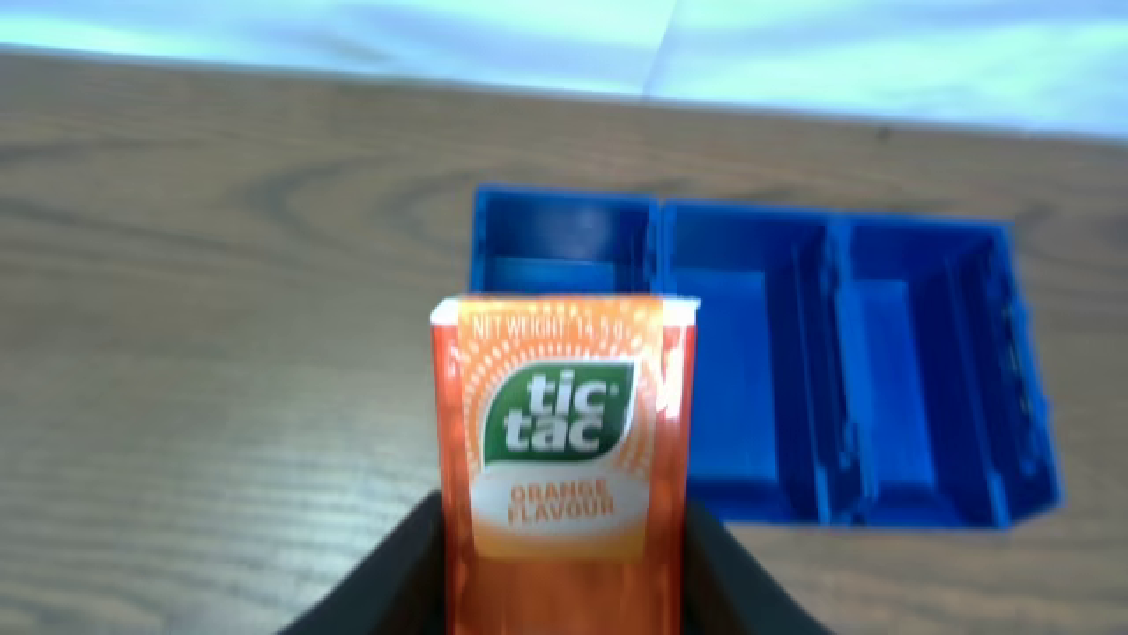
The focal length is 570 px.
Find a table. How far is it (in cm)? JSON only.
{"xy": [210, 353], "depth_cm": 34.4}
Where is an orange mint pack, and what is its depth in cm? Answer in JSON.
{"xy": [564, 448], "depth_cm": 7.3}
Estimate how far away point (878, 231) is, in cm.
33.8
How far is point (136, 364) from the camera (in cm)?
33.8
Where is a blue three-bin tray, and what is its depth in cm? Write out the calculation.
Location: (917, 503)
Edges: (755, 521), (778, 208)
Size in pixels = √((778 - 755)² + (521 - 208)²) = 314 px
True size ≈ 17.8 cm
Distance from the camera = focal length × true size / size in pixels = 570 × 17.8 / 314 = 32.3 cm
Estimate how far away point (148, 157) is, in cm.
37.8
